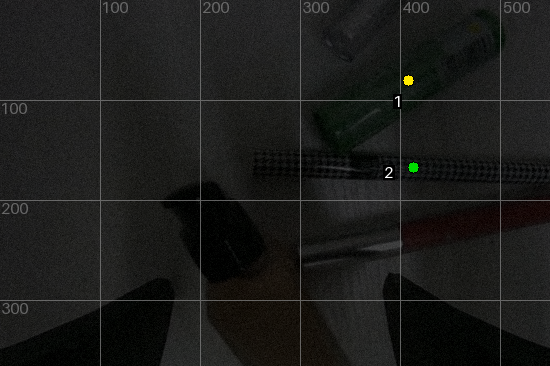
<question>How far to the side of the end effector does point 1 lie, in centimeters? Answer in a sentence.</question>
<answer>To line the gripper up with point 1, it needs to move 4.4 cm to the right.</answer>
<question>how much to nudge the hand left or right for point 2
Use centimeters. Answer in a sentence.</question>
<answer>For the fingers to line up with point 2, the hand should shift 5.1 cm to the right.</answer>
